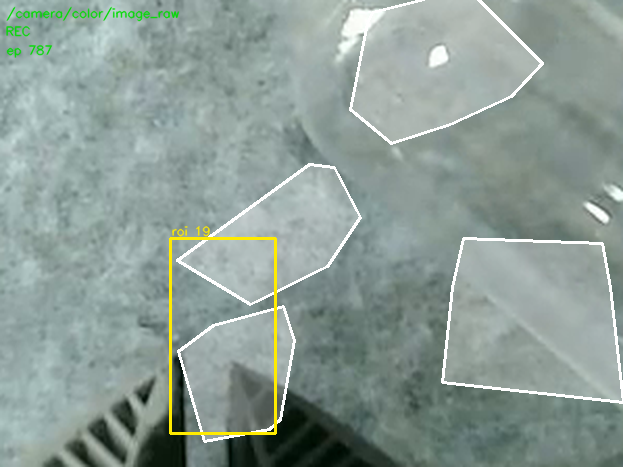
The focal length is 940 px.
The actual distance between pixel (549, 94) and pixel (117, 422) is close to 0.085 meters.
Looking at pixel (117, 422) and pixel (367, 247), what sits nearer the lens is pixel (117, 422).
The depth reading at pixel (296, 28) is 0.160 meters.
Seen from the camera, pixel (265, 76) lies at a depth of 0.158 meters.
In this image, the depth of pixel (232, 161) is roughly 0.155 meters.
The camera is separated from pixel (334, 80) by 0.157 meters.
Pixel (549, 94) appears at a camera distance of 0.152 meters.
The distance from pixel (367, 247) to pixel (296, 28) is 0.040 meters.
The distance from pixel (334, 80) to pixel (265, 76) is 0.012 meters.
